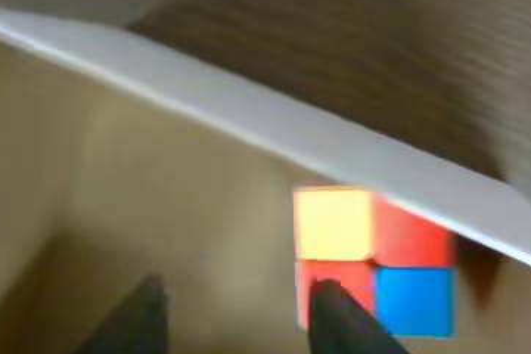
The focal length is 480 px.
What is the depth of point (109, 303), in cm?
24.7
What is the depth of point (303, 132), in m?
0.153
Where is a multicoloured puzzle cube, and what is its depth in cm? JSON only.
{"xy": [369, 245], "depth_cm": 15.9}
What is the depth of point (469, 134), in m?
0.194
